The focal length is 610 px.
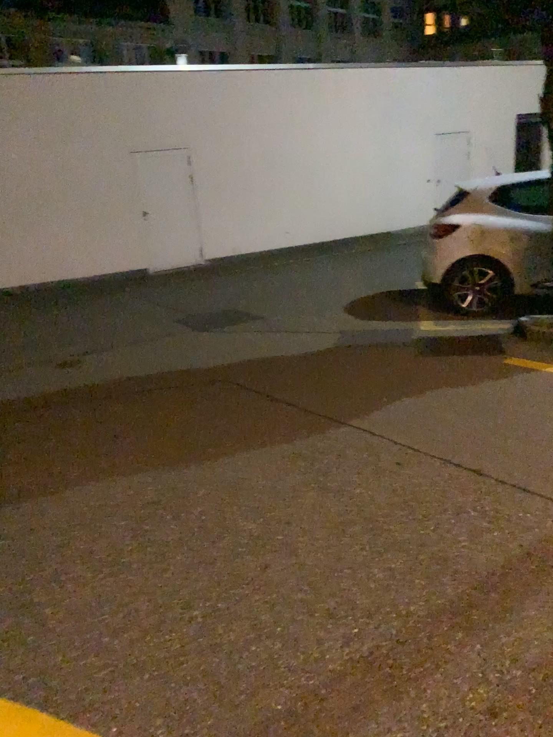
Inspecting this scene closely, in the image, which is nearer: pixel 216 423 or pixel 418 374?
pixel 216 423

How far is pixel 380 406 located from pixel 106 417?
74.6 inches

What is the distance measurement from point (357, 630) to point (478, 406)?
6.99 ft

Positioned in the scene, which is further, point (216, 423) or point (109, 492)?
point (216, 423)

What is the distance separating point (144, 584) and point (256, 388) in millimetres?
2258

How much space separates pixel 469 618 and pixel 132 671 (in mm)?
1160

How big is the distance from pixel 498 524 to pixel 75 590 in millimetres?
1792

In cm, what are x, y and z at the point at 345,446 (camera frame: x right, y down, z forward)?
(40, 49, 351)

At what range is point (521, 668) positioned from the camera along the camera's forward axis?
1.89 m

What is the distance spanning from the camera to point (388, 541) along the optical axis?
8.48 feet

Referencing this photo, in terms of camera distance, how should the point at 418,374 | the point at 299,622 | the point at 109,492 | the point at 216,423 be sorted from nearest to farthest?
the point at 299,622
the point at 109,492
the point at 216,423
the point at 418,374

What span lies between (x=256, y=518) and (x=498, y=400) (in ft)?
6.30

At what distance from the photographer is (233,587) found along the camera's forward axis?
2.40 m

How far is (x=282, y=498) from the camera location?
9.92 feet

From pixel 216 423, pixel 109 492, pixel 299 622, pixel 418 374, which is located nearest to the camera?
pixel 299 622

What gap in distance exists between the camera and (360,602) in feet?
7.36

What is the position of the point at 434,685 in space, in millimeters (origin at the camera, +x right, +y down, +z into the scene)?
(489, 994, 1867)

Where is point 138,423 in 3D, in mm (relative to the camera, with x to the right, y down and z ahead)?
(-930, 426, 4141)

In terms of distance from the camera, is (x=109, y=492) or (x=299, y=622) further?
(x=109, y=492)

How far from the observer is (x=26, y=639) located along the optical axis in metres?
2.25

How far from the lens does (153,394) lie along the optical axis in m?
4.67

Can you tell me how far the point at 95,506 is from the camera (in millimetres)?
3111

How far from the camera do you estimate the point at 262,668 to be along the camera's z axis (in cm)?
200
